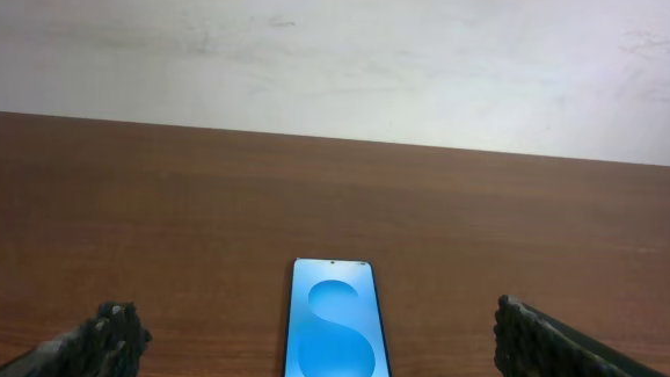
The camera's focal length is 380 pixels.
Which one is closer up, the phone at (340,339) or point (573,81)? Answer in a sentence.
From the camera's viewpoint, the closer of the phone at (340,339) and point (573,81) is the phone at (340,339).

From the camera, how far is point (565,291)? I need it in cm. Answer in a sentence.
Point (565,291) is at a depth of 36.3 cm.

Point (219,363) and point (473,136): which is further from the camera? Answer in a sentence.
Of point (219,363) and point (473,136), the camera is farther from point (473,136).

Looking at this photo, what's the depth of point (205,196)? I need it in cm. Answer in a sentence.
Looking through the camera, point (205,196) is about 43.2 cm away.

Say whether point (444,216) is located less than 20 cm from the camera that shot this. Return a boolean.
False

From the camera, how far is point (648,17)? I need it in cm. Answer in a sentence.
Point (648,17) lies at roughly 55.2 cm from the camera.

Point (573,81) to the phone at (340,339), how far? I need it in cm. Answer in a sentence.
Taking depth into account, point (573,81) and the phone at (340,339) are 55.8 cm apart.

